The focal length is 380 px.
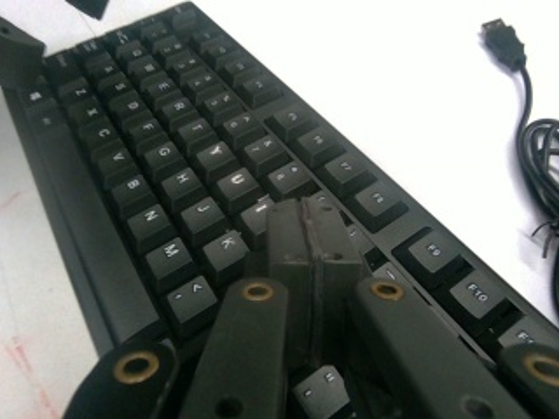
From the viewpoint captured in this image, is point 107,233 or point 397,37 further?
point 397,37

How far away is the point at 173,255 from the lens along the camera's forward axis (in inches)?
5.39

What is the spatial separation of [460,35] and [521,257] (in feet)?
0.530

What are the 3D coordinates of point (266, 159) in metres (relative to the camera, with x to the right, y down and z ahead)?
(-0.006, -0.021, 0.160)

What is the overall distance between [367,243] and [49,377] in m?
0.124

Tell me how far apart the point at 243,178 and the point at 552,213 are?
0.131 metres

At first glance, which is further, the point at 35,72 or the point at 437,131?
the point at 437,131

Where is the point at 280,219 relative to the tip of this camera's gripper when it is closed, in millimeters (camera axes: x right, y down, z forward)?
(-4, -6, -19)

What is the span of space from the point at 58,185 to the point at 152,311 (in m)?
0.078

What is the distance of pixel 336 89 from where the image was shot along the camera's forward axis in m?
0.219

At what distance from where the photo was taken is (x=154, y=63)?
0.204 meters

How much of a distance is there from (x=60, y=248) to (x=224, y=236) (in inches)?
2.66

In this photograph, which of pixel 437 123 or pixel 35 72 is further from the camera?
pixel 437 123

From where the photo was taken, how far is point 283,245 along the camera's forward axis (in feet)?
0.273

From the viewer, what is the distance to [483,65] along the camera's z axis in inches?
9.14

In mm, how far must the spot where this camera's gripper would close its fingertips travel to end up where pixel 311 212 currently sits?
19

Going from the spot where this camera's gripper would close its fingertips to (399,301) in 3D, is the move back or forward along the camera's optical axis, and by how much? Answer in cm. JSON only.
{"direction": "back", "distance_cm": 4.5}

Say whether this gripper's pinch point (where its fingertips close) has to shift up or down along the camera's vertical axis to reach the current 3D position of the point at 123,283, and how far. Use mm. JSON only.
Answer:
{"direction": "down", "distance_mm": 18}

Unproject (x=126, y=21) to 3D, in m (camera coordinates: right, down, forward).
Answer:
(-0.111, -0.137, 0.270)

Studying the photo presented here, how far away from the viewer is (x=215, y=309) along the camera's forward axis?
0.128 metres

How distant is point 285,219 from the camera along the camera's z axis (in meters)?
0.094

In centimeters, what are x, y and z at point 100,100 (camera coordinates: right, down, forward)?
(-9.4, -5.7, 19.4)

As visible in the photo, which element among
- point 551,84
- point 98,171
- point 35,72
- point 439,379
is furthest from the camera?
point 551,84

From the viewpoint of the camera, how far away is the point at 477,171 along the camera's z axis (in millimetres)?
185

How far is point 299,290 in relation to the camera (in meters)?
0.077

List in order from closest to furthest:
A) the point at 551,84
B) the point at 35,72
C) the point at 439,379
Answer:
1. the point at 439,379
2. the point at 35,72
3. the point at 551,84

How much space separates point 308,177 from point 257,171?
0.021m
